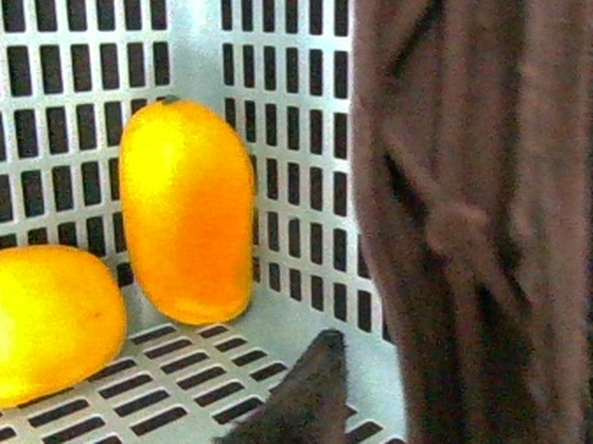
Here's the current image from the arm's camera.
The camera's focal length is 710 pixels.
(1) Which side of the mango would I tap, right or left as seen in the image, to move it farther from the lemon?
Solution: left
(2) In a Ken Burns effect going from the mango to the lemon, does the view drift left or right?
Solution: left
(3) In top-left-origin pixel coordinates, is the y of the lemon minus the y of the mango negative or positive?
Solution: positive
